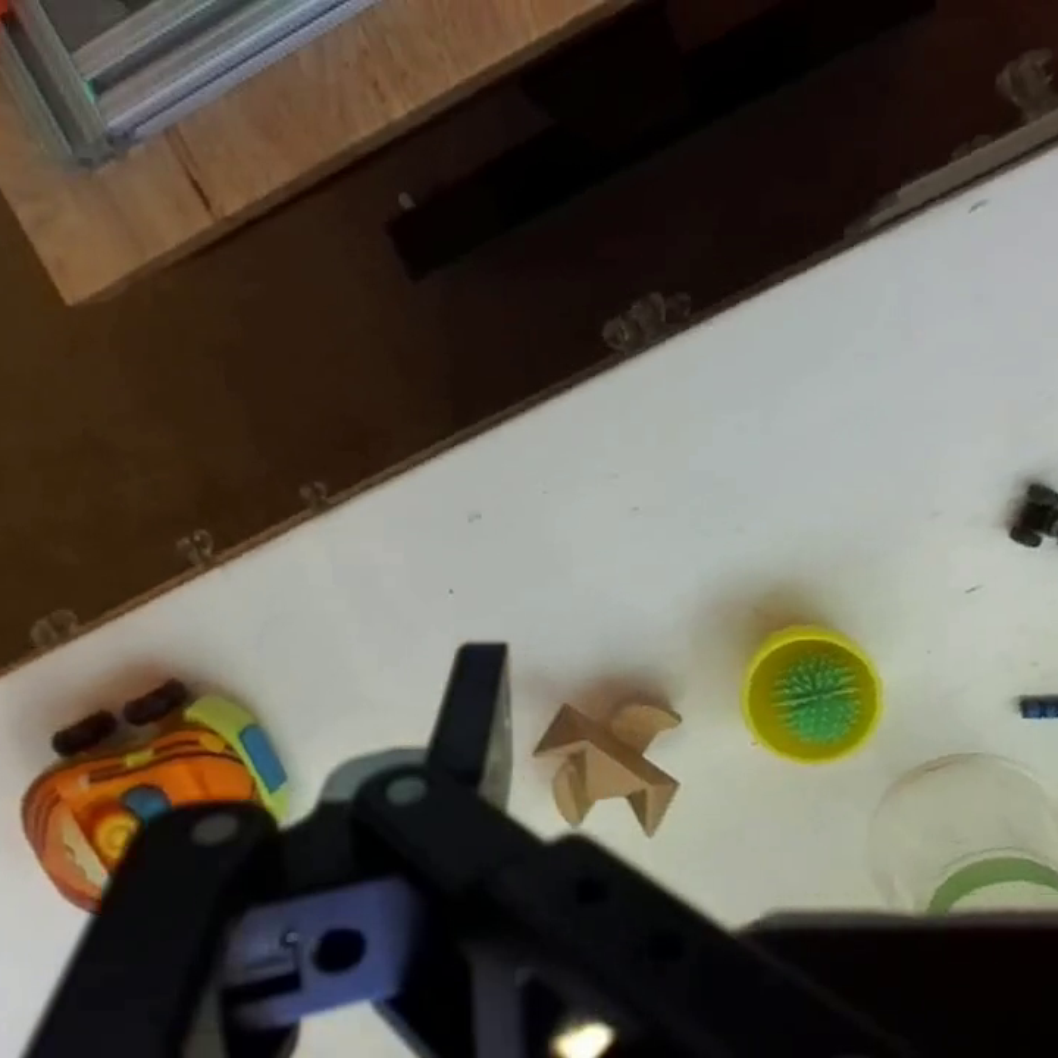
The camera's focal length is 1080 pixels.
A gripper closing on the yellow cup at (811, 695) needs an opening of about 2.3 in.
The yellow cup at (811, 695) sits 17.7 in from the camera.
The real-world distance between the car at (147, 786) and the yellow cup at (811, 695) is approximately 11.3 in.
